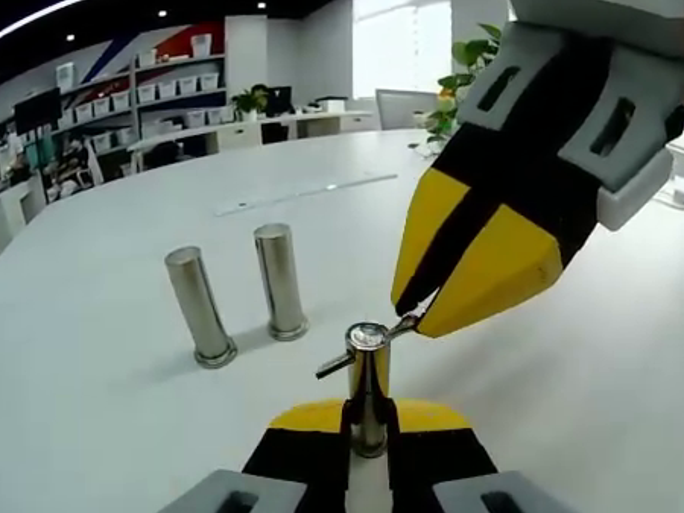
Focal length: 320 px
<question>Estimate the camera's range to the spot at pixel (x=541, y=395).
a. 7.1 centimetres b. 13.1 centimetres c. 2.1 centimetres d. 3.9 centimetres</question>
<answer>b</answer>
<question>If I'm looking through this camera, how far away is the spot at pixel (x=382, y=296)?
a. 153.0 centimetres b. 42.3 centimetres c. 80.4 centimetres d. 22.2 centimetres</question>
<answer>d</answer>
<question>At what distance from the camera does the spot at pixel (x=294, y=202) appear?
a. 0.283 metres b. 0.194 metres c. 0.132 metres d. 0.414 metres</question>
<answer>d</answer>
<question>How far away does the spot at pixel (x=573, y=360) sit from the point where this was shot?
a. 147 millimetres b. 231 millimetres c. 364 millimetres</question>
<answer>a</answer>
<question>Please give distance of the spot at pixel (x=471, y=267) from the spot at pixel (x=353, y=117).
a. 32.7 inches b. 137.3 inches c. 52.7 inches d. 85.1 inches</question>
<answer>b</answer>
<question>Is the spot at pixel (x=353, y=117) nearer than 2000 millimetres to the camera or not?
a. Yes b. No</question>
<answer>b</answer>
